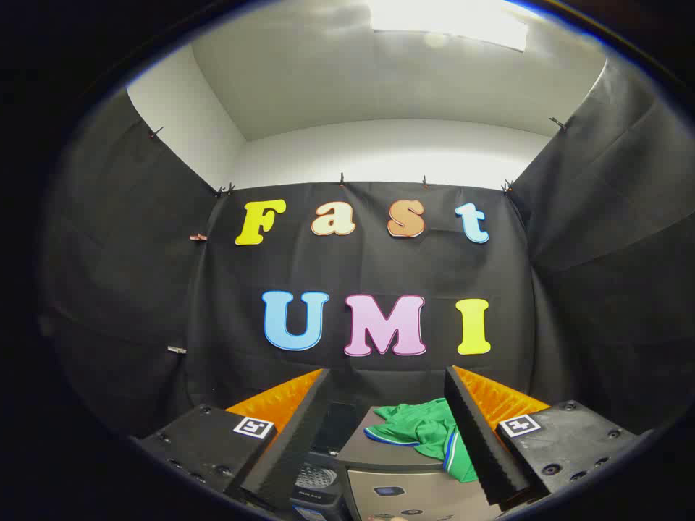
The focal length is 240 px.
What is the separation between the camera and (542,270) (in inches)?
32.68

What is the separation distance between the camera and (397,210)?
123.5cm

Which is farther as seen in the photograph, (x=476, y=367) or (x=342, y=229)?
(x=342, y=229)

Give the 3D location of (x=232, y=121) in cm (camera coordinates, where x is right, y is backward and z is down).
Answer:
(-150.8, -211.5, -191.0)

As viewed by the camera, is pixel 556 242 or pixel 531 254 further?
pixel 531 254

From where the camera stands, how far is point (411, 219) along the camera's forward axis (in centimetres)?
119.8

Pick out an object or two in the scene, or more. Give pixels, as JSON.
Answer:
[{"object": "blue-and-white striped hem", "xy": [449, 453]}, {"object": "small washing machine", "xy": [385, 453]}]

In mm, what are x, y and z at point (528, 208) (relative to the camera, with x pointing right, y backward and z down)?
(937, -957, -336)

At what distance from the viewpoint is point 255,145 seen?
2.448m

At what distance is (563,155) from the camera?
0.604 m

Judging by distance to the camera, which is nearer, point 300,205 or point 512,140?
point 300,205

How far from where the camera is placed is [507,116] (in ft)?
5.787

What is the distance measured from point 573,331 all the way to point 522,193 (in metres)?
0.886

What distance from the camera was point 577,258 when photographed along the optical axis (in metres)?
0.593

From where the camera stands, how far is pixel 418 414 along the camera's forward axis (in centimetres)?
33.2

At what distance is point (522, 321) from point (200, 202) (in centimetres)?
195.0

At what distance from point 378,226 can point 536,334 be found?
1001 mm

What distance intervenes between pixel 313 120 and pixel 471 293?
8.642 ft
